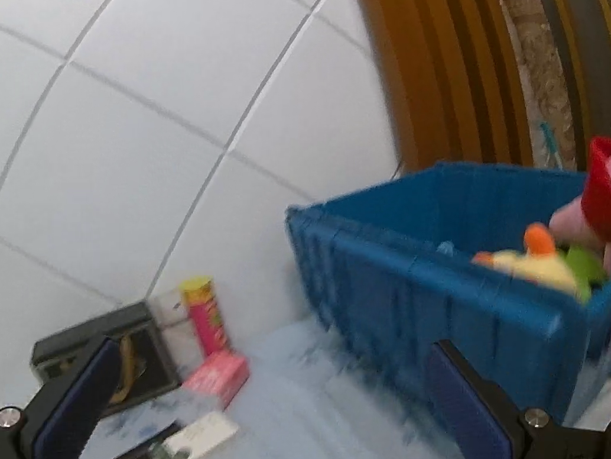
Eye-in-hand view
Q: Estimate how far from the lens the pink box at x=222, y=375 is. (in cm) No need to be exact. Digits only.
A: 63
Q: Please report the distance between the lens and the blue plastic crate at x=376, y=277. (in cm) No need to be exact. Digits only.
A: 41
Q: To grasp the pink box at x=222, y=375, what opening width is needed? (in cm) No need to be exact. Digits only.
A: 9
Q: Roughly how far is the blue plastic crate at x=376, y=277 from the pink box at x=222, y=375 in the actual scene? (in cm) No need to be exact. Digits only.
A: 37
